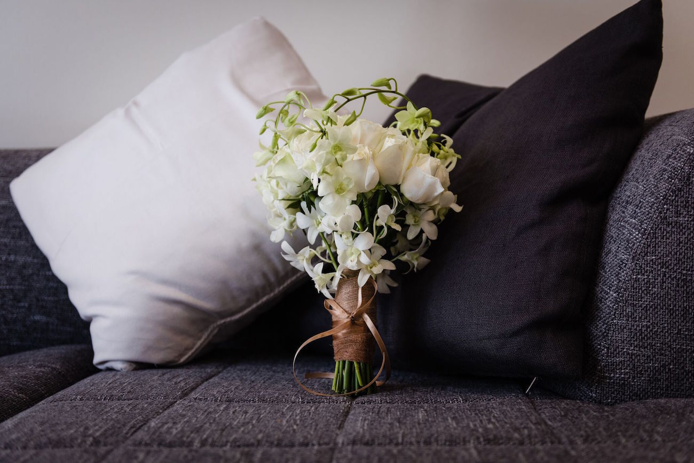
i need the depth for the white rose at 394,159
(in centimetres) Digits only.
80.0

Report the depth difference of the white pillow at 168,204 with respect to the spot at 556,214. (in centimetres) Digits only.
14.9

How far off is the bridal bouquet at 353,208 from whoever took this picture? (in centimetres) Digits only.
79.6

